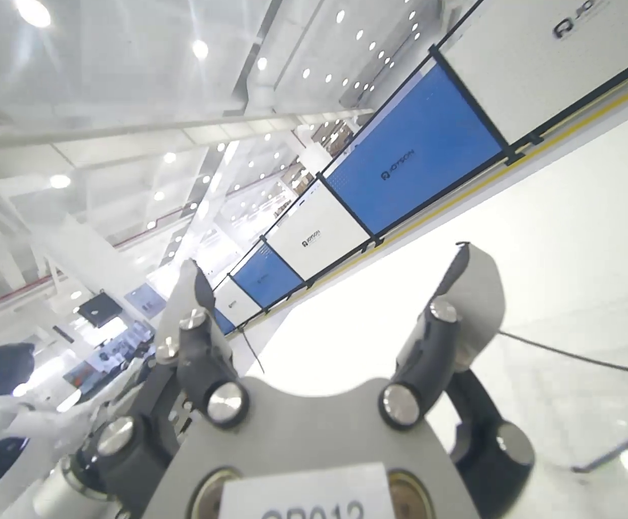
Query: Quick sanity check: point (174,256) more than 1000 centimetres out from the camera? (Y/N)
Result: N
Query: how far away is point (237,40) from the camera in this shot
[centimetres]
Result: 517.6
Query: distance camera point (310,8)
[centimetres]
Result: 529.7
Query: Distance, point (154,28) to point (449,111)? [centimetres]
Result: 558.7
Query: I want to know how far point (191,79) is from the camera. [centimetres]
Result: 521.0
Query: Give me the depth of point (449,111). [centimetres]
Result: 177.7
